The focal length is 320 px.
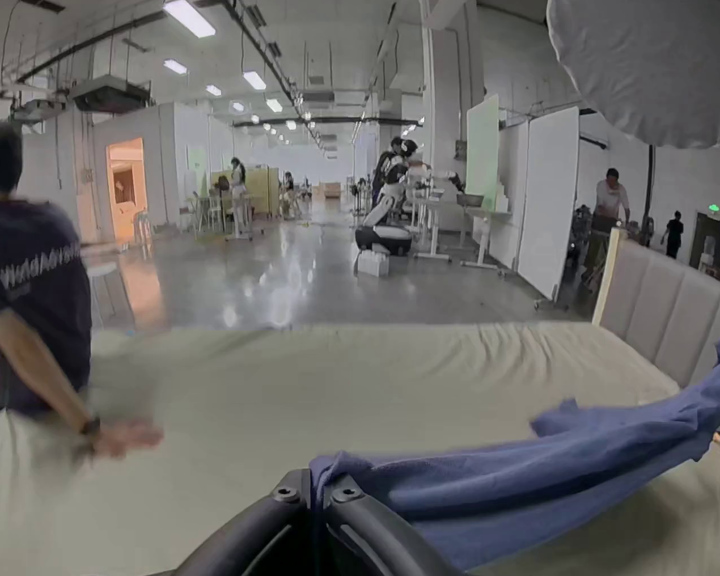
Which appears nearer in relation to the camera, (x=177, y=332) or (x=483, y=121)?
(x=177, y=332)

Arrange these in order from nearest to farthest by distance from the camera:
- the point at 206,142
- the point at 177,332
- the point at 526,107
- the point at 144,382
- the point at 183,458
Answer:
the point at 183,458
the point at 144,382
the point at 177,332
the point at 526,107
the point at 206,142

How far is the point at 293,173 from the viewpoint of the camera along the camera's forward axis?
21.506ft

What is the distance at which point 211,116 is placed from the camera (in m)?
6.458

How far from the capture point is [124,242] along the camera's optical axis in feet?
17.288

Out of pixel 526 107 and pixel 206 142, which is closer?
pixel 526 107

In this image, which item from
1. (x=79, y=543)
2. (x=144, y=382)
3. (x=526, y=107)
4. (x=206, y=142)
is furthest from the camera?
(x=206, y=142)

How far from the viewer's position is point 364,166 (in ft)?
21.480

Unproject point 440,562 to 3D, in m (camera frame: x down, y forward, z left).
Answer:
(0.059, 0.052, -0.020)

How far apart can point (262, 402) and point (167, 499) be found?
28.7cm

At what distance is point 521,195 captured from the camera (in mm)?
3334

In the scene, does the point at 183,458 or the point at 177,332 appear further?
the point at 177,332

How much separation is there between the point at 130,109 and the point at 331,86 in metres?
4.442

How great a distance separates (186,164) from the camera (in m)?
6.001

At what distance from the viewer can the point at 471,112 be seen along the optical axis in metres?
4.064

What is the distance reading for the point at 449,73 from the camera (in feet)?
16.575

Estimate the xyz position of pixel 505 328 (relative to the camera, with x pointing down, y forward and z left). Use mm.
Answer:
(123, 1021, -495)

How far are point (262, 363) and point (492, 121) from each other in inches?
160.19

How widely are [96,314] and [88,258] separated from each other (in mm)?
3865

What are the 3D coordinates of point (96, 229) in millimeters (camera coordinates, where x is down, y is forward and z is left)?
(-1560, 5580, 5827)

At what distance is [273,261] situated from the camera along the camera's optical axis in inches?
150.96

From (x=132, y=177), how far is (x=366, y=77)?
559.6 centimetres

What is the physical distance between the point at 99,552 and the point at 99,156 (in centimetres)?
819.7
